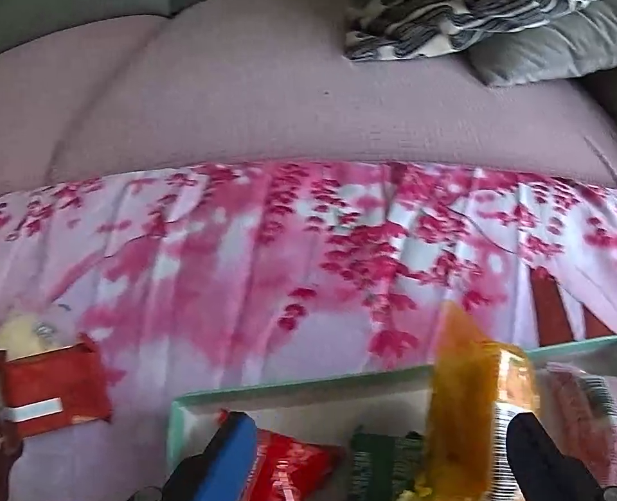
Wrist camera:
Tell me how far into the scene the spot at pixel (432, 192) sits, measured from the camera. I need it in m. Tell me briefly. About 0.311 metres from the camera.
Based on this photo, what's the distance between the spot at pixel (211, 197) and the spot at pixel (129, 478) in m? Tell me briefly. 0.210 metres
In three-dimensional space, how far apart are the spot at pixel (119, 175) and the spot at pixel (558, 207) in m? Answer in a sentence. I'd say 0.403 metres.
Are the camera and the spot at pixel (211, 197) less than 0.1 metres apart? nope
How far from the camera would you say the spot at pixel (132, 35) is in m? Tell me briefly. 0.635 metres or so.
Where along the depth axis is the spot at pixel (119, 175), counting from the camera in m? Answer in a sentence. That's 0.340 metres.
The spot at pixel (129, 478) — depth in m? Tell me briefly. Maybe 0.180 metres.
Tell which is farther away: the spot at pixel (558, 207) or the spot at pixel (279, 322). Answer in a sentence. It's the spot at pixel (558, 207).
